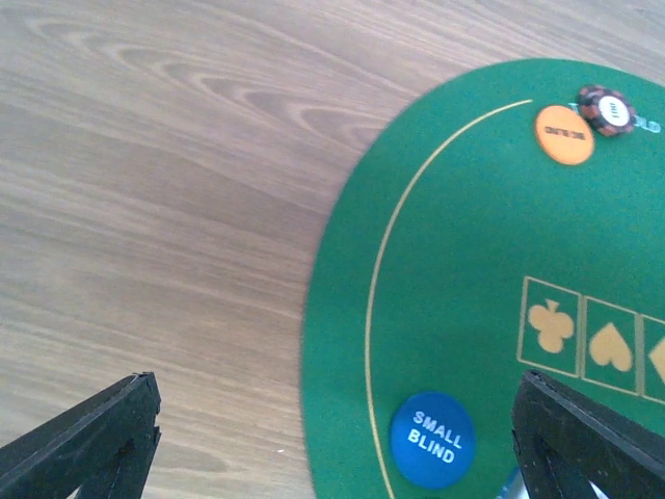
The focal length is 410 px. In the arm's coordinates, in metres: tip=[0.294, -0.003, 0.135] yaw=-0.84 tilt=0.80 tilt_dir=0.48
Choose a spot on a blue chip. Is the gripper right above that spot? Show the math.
Blue chip: at (432, 436)
Going straight down, the gripper lands at: (274, 395)
Error right in the image ~ 0.084 m
Error up in the image ~ -0.022 m
Image right, in the arm's axes = (cos(yaw), sin(yaw)) = (cos(-0.84), sin(-0.84)) = (0.667, -0.745)
Image up, in the arm's axes = (-sin(yaw), cos(yaw)) = (0.745, 0.667)
Move = error right * image right + error up * image up = 0.084 * (0.667, -0.745) + (-0.022) * (0.745, 0.667) = (0.040, -0.077) m
Goal = tip + move = (0.294, -0.003) + (0.040, -0.077) = (0.334, -0.080) m
Distance to move = sqrt(0.040**2 + (-0.077)**2) = 0.087 m
Lined up (within 0.02 m)? 0.087 >= 0.02, so no
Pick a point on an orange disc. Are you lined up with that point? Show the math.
Orange disc: at (564, 135)
Going straight down, the gripper lands at: (274, 395)
Error right in the image ~ 0.210 m
Error up in the image ~ 0.180 m
Image right, in the arm's axes = (cos(yaw), sin(yaw)) = (cos(-0.84), sin(-0.84)) = (0.667, -0.745)
Image up, in the arm's axes = (-sin(yaw), cos(yaw)) = (0.745, 0.667)
Move = error right * image right + error up * image up = 0.210 * (0.667, -0.745) + 0.180 * (0.745, 0.667) = (0.274, -0.036) m
Goal = tip + move = (0.294, -0.003) + (0.274, -0.036) = (0.568, -0.039) m
Distance to move = sqrt(0.274**2 + (-0.036)**2) = 0.276 m
Lined up (within 0.02 m)? 0.276 >= 0.02, so no
